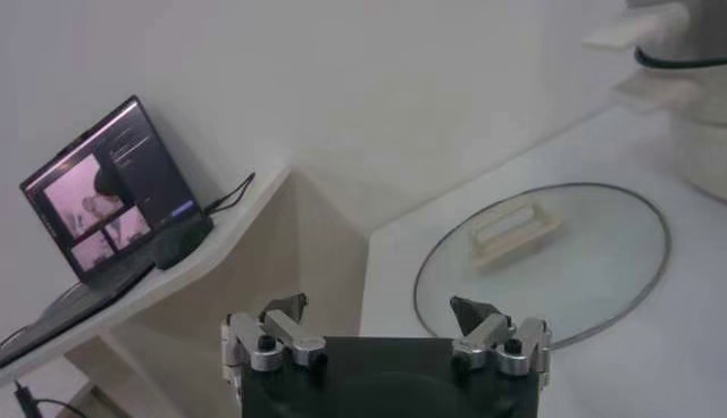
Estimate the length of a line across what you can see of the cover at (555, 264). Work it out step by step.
True span ~ 27.6 cm
Opposite edges: (413, 311), (668, 228)
Apparent span = sqrt((668 - 413)**2 + (311 - 228)**2) = 268 px
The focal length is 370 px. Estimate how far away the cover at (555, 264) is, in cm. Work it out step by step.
Distance = focal length * true span / apparent span = 370 * 27.6 / 268 = 38.1 cm
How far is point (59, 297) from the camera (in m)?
0.798
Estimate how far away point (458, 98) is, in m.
0.637
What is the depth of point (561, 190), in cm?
50.0
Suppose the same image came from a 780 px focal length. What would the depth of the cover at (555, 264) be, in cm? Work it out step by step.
Distance = focal length * true span / apparent span = 780 * 27.6 / 268 = 80.3 cm
